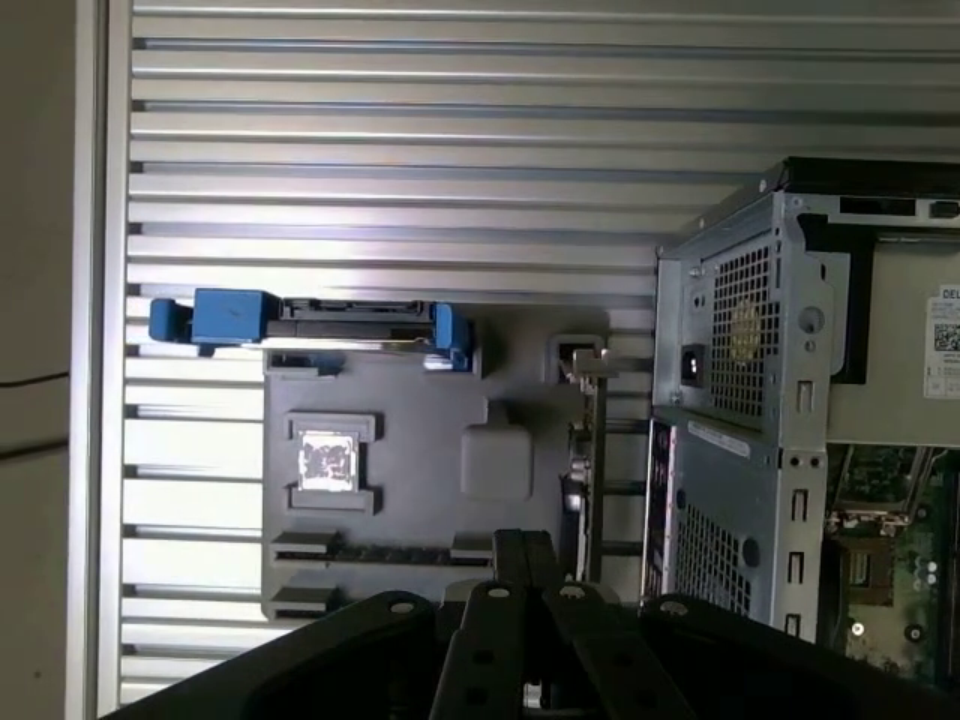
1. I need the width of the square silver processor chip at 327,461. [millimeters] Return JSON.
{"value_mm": 36}
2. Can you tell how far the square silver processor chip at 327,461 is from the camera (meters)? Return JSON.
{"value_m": 0.363}
